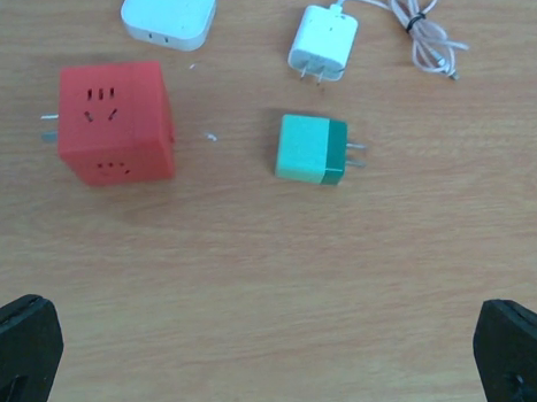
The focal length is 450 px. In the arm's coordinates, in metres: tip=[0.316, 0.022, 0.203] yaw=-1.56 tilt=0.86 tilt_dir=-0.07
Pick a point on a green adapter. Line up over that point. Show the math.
Green adapter: pixel (313, 142)
Going straight down, the gripper lands at: (239, 342)
Offset right in the image: about 0.043 m
Offset up in the image: about 0.123 m
Image right, in the arm's axes = (cos(yaw), sin(yaw)) = (cos(-1.56), sin(-1.56)) = (0.011, -1.000)
Image up, in the arm's axes = (-sin(yaw), cos(yaw)) = (1.000, 0.011)
Move = offset right * image right + offset up * image up = 0.043 * (0.011, -1.000) + 0.123 * (1.000, 0.011) = (0.123, -0.042) m
New position = tip + move = (0.316, 0.022) + (0.123, -0.042) = (0.439, -0.020) m
Length of the move = sqrt(0.123^2 + (-0.042)^2) = 0.130 m
Lined up before the move (within 0.02 m)? 0.130 >= 0.02, so no
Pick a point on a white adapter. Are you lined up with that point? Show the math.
White adapter: pixel (168, 12)
Going straight down, the gripper lands at: (239, 342)
Offset right in the image: about -0.063 m
Offset up in the image: about 0.230 m
Image right, in the arm's axes = (cos(yaw), sin(yaw)) = (cos(-1.56), sin(-1.56)) = (0.011, -1.000)
Image up, in the arm's axes = (-sin(yaw), cos(yaw)) = (1.000, 0.011)
Move = offset right * image right + offset up * image up = -0.063 * (0.011, -1.000) + 0.230 * (1.000, 0.011) = (0.229, 0.066) m
New position = tip + move = (0.316, 0.022) + (0.229, 0.066) = (0.545, 0.088) m
Length of the move = sqrt(0.229^2 + 0.066^2) = 0.238 m
Lined up (within 0.02 m)? 0.238 >= 0.02, so no
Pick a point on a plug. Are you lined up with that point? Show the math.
Plug: pixel (116, 132)
Going straight down, the gripper lands at: (239, 342)
Offset right in the image: about -0.075 m
Offset up in the image: about 0.108 m
Image right, in the arm's axes = (cos(yaw), sin(yaw)) = (cos(-1.56), sin(-1.56)) = (0.011, -1.000)
Image up, in the arm's axes = (-sin(yaw), cos(yaw)) = (1.000, 0.011)
Move = offset right * image right + offset up * image up = -0.075 * (0.011, -1.000) + 0.108 * (1.000, 0.011) = (0.107, 0.076) m
New position = tip + move = (0.316, 0.022) + (0.107, 0.076) = (0.423, 0.098) m
Length of the move = sqrt(0.107^2 + 0.076^2) = 0.131 m
Lined up (within 0.02 m)? 0.131 >= 0.02, so no
